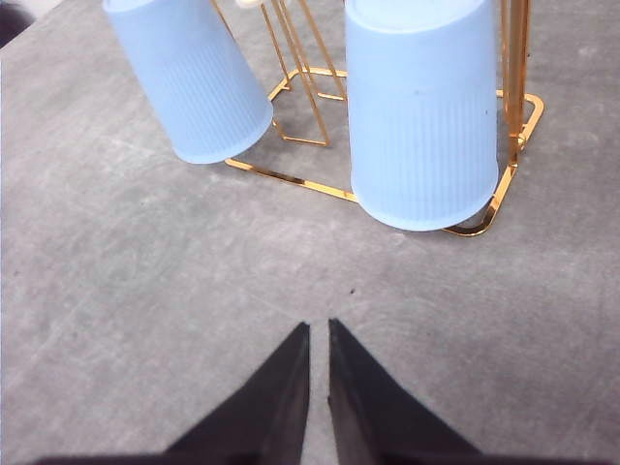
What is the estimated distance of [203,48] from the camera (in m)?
0.26

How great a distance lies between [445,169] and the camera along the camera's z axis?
0.21 meters

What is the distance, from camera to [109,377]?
28.8cm

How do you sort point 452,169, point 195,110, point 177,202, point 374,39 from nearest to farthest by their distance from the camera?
point 374,39 < point 452,169 < point 195,110 < point 177,202

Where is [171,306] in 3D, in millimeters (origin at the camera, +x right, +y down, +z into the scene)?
(-102, 53, 307)

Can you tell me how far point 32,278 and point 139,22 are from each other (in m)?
0.24

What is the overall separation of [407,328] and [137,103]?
1.307 feet

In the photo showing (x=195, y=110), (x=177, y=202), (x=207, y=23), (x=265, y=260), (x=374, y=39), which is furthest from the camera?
(x=177, y=202)

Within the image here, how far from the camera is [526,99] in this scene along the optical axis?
318 millimetres

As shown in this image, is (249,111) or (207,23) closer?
(207,23)

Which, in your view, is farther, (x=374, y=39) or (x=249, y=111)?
(x=249, y=111)

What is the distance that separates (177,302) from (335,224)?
0.12 metres

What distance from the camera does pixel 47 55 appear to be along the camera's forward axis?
0.65 m

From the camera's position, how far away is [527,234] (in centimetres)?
25.8

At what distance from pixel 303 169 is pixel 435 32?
7.70 inches

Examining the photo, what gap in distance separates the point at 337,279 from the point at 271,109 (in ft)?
0.46

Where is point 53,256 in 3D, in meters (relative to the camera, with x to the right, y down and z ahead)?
(-0.226, 0.021, 0.376)

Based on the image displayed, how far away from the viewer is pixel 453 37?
16.3 centimetres

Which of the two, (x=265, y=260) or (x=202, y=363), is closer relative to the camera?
(x=202, y=363)

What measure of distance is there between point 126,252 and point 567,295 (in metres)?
0.31

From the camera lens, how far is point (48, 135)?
1.652 feet

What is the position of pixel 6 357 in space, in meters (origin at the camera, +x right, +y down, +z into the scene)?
(-0.231, 0.094, 0.325)

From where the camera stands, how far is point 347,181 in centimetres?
32.5
